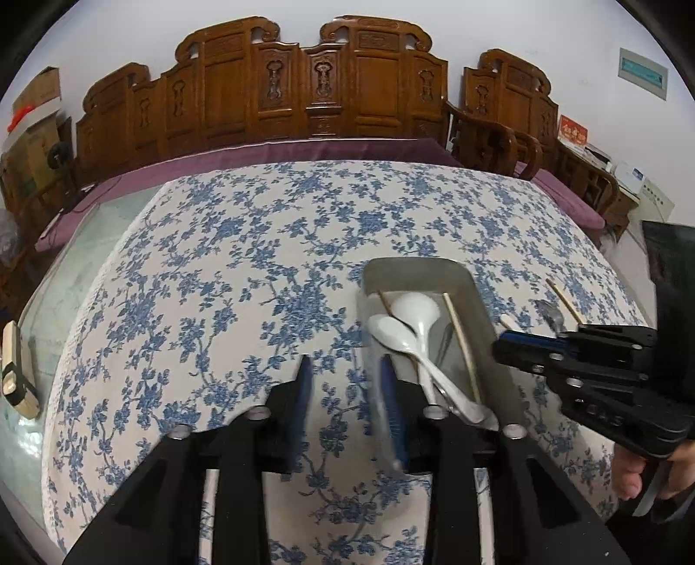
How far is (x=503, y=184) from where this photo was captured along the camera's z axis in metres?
0.593

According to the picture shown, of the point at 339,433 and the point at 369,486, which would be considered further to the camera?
the point at 339,433

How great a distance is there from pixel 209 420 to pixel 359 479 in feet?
0.476

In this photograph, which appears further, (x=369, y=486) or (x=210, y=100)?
(x=210, y=100)

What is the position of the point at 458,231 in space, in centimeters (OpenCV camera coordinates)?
(18.8, -10.8, 41.5)

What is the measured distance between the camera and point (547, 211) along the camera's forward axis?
528 mm

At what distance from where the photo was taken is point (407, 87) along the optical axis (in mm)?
950

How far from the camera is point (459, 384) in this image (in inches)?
9.51

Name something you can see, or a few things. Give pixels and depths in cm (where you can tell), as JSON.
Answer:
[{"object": "grey metal tray", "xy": [471, 287], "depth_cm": 26.8}, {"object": "glass tabletop strip", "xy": [52, 278]}]

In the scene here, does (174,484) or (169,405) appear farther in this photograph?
(169,405)

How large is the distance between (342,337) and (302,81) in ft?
3.944

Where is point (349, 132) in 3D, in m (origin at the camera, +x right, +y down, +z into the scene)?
(0.010, -0.749, 1.066)

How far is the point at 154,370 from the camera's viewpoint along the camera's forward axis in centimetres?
23.0

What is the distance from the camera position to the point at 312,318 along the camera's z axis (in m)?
0.290

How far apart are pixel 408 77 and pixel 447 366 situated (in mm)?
1299

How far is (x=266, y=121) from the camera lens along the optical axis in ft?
3.259

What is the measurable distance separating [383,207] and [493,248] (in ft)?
0.666

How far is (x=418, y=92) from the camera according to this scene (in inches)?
38.00
